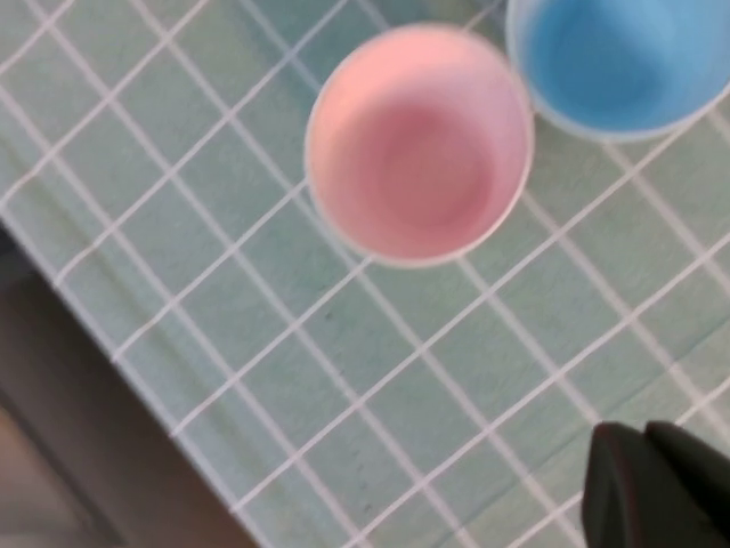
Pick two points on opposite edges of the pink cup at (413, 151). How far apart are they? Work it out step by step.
Physical span ~ 8.1 cm
Endpoints: (340, 233), (500, 55)
Span in pixels = sqrt((500 - 340)**2 + (233 - 55)**2) = 239 px
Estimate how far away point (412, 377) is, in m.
0.332
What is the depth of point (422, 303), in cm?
32.9
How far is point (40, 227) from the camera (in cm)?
36.3
